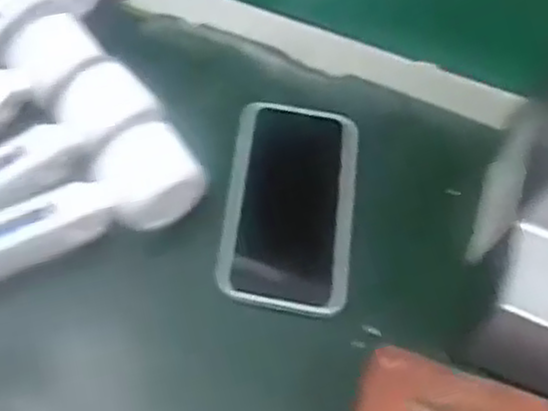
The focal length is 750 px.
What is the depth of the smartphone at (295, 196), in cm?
49.0
